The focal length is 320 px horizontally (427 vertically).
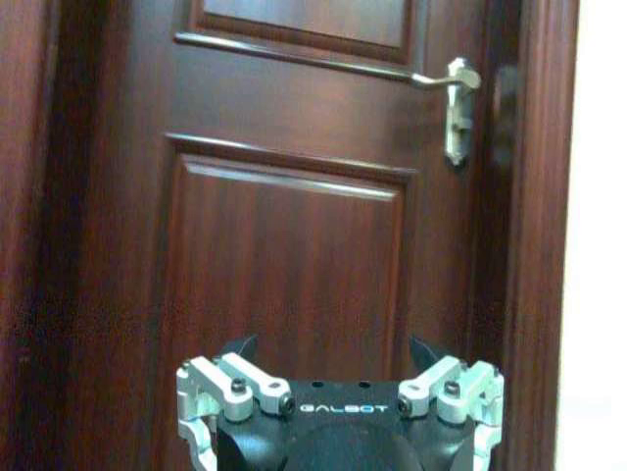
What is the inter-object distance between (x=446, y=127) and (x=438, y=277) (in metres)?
0.205

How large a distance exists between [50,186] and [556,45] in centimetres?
75.4

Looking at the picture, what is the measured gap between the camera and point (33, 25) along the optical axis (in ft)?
1.379

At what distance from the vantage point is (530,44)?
494 mm

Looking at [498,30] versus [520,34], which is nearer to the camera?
[520,34]

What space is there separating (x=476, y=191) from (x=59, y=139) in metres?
0.665

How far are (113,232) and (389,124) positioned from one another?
49.2 cm

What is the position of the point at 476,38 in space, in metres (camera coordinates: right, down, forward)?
(0.293, -0.278, 0.595)

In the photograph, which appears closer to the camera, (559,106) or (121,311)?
(559,106)

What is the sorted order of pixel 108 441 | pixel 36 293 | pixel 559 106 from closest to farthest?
pixel 36 293, pixel 559 106, pixel 108 441

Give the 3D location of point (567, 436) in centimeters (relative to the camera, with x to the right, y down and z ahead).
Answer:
(37.7, 22.6, 48.4)

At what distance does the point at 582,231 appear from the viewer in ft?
1.628

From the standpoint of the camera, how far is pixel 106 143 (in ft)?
1.728

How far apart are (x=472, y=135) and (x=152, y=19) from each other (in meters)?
0.581

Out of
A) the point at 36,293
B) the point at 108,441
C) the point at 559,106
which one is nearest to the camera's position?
the point at 36,293

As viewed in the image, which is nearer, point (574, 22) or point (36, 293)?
point (36, 293)

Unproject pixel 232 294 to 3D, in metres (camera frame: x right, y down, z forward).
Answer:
(-0.148, 0.073, 0.546)

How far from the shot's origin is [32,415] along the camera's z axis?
44.7cm

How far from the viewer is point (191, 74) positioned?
1.789ft

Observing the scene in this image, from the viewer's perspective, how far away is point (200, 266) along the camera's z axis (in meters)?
0.541

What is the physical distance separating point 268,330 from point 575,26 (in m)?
0.597

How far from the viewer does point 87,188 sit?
51.3cm

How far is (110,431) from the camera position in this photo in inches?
20.46
